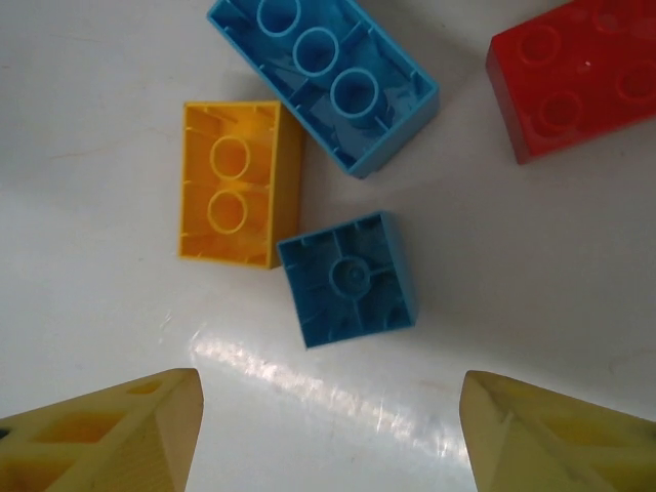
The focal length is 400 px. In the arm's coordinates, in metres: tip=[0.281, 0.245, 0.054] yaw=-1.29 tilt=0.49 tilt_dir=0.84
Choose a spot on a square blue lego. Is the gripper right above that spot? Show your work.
Square blue lego: at (346, 271)
Where the gripper would land: (364, 340)
Gap right in the picture ≈ -0.002 m
Gap up in the picture ≈ 0.025 m
Picture right, in the arm's axes = (cos(yaw), sin(yaw)) = (cos(-1.29), sin(-1.29)) = (0.277, -0.961)
Picture up, in the arm's axes = (-sin(yaw), cos(yaw)) = (0.961, 0.277)
Move = gap right * picture right + gap up * picture up = -0.002 * (0.277, -0.961) + 0.025 * (0.961, 0.277) = (0.023, 0.009) m
Target = tip + move = (0.281, 0.245) + (0.023, 0.009) = (0.304, 0.254) m
Distance to move = sqrt(0.023^2 + 0.009^2) = 0.025 m
Lined up (within 0.02 m)? 0.025 >= 0.02, so no
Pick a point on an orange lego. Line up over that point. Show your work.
Orange lego: at (242, 158)
Where the gripper would land: (364, 340)
Gap right in the picture ≈ -0.034 m
Gap up in the picture ≈ 0.058 m
Picture right, in the arm's axes = (cos(yaw), sin(yaw)) = (cos(-1.29), sin(-1.29)) = (0.277, -0.961)
Picture up, in the arm's axes = (-sin(yaw), cos(yaw)) = (0.961, 0.277)
Move = gap right * picture right + gap up * picture up = -0.034 * (0.277, -0.961) + 0.058 * (0.961, 0.277) = (0.046, 0.049) m
Target = tip + move = (0.281, 0.245) + (0.046, 0.049) = (0.327, 0.294) m
Distance to move = sqrt(0.046^2 + 0.049^2) = 0.067 m
Already lined up (within 0.02 m)? 0.067 >= 0.02, so no
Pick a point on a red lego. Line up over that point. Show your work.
Red lego: at (572, 72)
Where the gripper would land: (364, 340)
Gap right in the picture ≈ 0.053 m
Gap up in the picture ≈ 0.075 m
Picture right, in the arm's axes = (cos(yaw), sin(yaw)) = (cos(-1.29), sin(-1.29)) = (0.277, -0.961)
Picture up, in the arm's axes = (-sin(yaw), cos(yaw)) = (0.961, 0.277)
Move = gap right * picture right + gap up * picture up = 0.053 * (0.277, -0.961) + 0.075 * (0.961, 0.277) = (0.087, -0.030) m
Target = tip + move = (0.281, 0.245) + (0.087, -0.030) = (0.368, 0.215) m
Distance to move = sqrt(0.087^2 + (-0.030)^2) = 0.092 m
Already lined up (within 0.02 m)? 0.092 >= 0.02, so no
